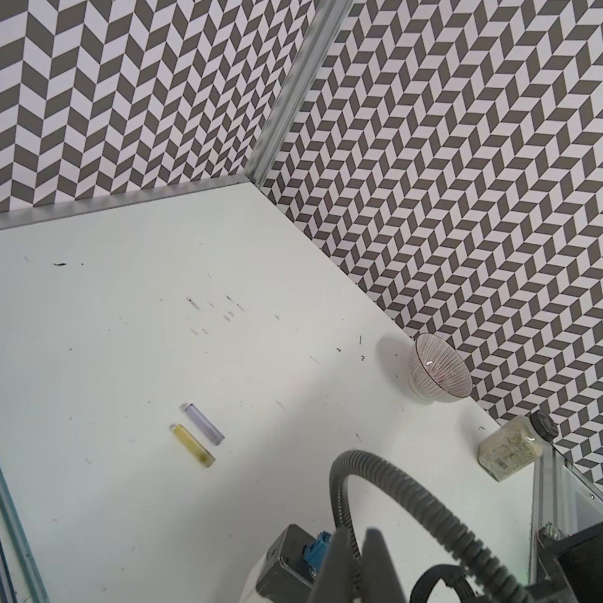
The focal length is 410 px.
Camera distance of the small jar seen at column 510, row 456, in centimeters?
60.6cm
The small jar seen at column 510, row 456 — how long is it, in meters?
0.117m
